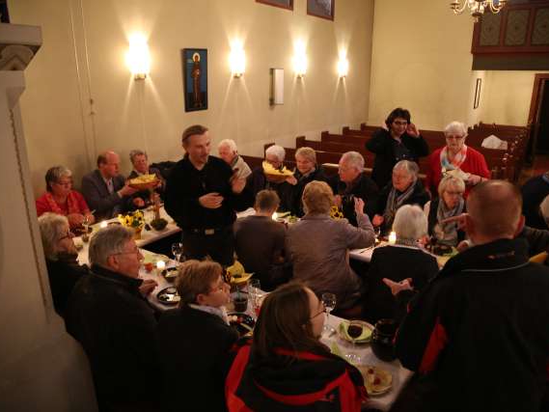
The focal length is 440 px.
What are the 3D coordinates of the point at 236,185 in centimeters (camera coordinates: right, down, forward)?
(-30, -16, 344)

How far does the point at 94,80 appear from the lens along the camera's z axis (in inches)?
203

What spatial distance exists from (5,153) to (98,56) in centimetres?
388

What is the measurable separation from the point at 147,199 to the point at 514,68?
28.6ft

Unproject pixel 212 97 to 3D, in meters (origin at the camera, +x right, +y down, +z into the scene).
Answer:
(-0.98, -1.71, 6.92)

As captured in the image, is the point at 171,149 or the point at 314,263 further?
the point at 171,149

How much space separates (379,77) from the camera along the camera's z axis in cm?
1151

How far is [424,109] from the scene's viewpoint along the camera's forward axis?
11.2 meters

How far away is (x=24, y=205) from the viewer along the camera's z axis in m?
1.86

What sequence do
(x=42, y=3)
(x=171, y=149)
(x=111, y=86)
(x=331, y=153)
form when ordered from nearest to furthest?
(x=42, y=3) → (x=111, y=86) → (x=171, y=149) → (x=331, y=153)

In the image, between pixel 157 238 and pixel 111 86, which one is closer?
pixel 157 238

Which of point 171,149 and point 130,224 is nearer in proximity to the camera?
point 130,224

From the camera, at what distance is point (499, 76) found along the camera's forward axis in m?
14.0

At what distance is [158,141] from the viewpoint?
6.15 m

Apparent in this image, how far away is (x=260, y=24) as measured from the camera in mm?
7591

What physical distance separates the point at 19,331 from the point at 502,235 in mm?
2077

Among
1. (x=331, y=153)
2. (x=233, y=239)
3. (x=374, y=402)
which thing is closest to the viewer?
(x=374, y=402)

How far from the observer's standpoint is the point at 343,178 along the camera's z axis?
4718mm

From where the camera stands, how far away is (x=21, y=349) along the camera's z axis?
6.49ft

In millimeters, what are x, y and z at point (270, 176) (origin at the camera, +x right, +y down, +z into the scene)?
(-42, -321, 4703)

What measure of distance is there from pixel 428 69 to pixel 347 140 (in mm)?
3284

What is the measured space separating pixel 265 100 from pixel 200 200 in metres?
5.15

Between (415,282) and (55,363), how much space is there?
205 centimetres
